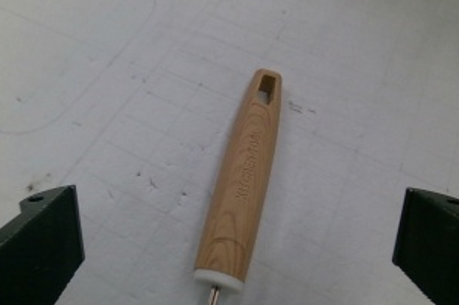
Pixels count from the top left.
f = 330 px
- Determine the physical width of the handle. Answer in cm. A rough figure will do.
- ~2 cm.
- depth from camera for the handle
Answer in cm. A rough figure will do.
- ~13 cm.
